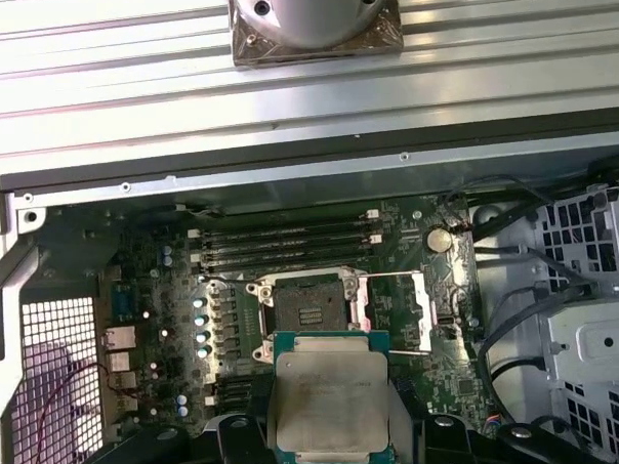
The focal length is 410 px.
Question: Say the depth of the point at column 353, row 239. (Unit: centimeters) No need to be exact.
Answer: About 34 centimeters.

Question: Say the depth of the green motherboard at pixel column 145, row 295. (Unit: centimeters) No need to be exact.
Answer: About 34 centimeters.

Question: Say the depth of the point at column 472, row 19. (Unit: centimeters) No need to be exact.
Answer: About 37 centimeters.

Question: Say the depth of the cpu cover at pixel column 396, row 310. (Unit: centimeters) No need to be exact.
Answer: About 34 centimeters.

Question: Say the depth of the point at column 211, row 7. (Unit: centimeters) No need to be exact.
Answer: About 39 centimeters.

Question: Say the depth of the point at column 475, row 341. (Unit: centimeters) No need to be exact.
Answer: About 33 centimeters.

